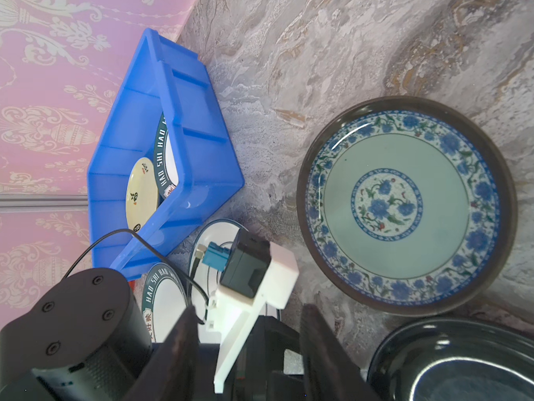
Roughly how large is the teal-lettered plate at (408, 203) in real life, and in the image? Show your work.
True size: about 14.8 cm
Edge pixels: (321, 267), (492, 143)
Size in the image = sqrt((492 - 321)^2 + (267 - 143)^2) = 211 px
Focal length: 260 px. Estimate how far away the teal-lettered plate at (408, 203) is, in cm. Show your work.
Distance = focal length * true size / size in the image = 260 * 14.8 / 211 = 18.2 cm
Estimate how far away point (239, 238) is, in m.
0.176
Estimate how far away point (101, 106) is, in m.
0.635
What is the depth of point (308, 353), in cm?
7.0
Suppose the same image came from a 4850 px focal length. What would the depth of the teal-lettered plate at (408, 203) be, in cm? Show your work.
Distance = focal length * true size / size in the image = 4850 * 14.8 / 211 = 340.2 cm
